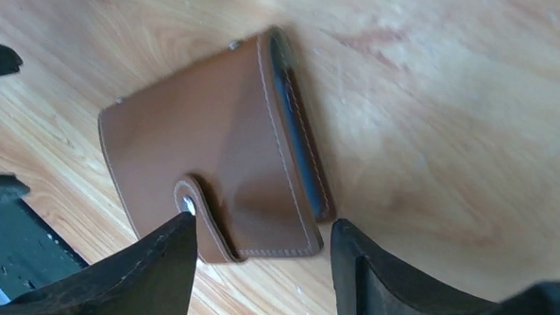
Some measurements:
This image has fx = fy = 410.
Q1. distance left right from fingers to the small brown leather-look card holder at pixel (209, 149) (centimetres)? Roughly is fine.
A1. left: 2

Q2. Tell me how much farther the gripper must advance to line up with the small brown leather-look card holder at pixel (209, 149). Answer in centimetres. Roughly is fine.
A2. 2

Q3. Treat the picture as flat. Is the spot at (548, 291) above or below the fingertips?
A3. below

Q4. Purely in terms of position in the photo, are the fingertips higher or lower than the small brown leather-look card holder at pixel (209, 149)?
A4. lower

